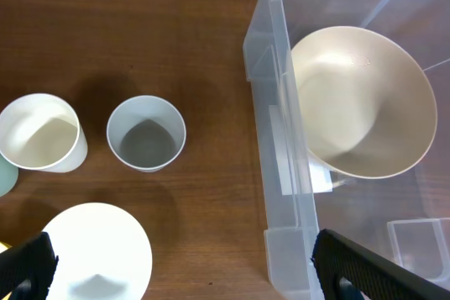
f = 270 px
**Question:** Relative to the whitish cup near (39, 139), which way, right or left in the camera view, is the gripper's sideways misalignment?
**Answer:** right

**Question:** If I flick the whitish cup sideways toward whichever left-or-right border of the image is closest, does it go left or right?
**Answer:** left

